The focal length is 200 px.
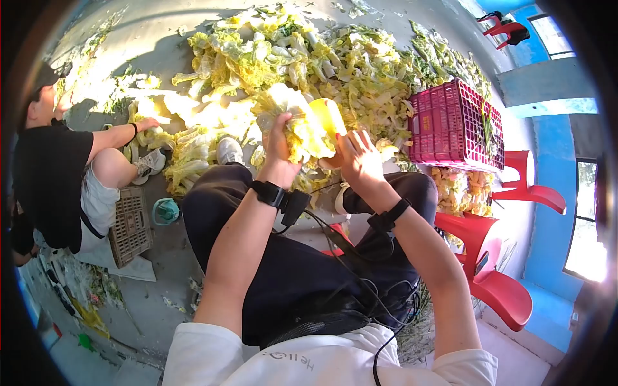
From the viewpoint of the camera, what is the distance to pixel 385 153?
948 millimetres

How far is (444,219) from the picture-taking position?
92.4cm

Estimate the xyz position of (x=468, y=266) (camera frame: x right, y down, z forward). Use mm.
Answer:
(812, 348, 715)

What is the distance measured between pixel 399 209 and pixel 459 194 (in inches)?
42.68

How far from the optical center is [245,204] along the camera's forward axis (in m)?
0.333

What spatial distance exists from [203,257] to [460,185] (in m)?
1.380

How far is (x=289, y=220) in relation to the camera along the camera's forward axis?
361 millimetres

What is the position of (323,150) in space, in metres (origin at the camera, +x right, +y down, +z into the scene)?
(0.026, -0.085, 0.338)

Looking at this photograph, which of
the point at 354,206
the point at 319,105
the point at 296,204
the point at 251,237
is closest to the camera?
the point at 251,237

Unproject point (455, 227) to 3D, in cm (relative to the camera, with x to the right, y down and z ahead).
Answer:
(79.4, 15.7, 84.6)

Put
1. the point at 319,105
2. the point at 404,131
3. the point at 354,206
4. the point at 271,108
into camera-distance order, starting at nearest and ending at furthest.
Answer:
the point at 271,108 → the point at 319,105 → the point at 354,206 → the point at 404,131

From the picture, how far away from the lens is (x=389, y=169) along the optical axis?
101.0 centimetres

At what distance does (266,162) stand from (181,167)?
2.170ft

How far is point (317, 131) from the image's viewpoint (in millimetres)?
358

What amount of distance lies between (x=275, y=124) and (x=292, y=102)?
72 mm

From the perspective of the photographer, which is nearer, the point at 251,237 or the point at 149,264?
the point at 251,237

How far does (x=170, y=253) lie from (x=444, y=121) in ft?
5.173

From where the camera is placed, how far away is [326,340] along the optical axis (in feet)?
1.006

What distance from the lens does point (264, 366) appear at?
0.177 metres

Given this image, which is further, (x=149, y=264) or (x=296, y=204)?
(x=149, y=264)

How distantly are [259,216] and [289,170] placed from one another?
0.099 m

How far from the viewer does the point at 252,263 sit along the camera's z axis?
32.6 centimetres

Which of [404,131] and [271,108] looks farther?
[404,131]
